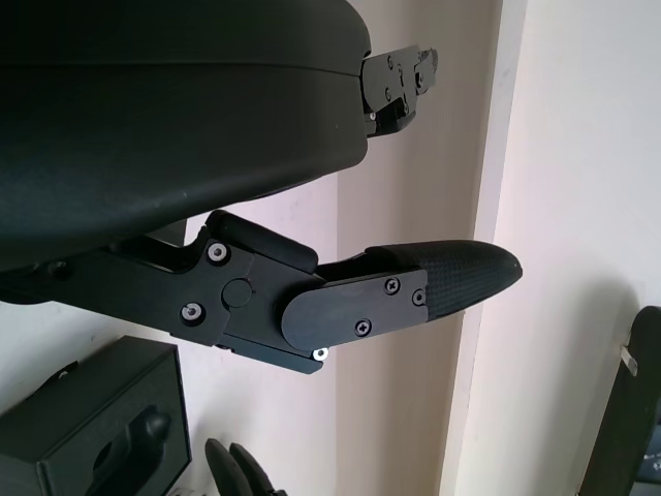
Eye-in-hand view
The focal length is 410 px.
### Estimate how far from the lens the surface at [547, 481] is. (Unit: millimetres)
635 millimetres

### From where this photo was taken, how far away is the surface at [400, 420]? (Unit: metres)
0.629 metres

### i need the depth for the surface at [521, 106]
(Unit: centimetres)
44.6 centimetres

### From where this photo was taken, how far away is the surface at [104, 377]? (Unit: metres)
0.158 metres

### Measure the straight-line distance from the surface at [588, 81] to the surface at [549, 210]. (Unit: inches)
5.6 inches

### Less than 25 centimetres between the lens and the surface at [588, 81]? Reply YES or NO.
NO

